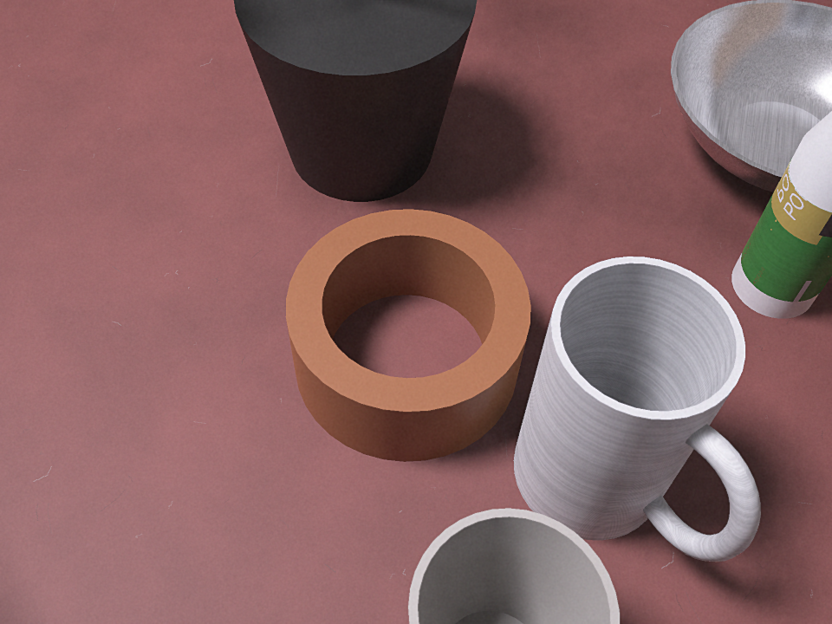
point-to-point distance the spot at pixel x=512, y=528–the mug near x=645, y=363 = 104mm
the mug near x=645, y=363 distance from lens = 374mm
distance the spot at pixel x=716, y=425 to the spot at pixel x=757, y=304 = 73mm
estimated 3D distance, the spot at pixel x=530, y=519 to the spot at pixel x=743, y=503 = 71mm
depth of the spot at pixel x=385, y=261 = 426mm
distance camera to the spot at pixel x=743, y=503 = 300mm
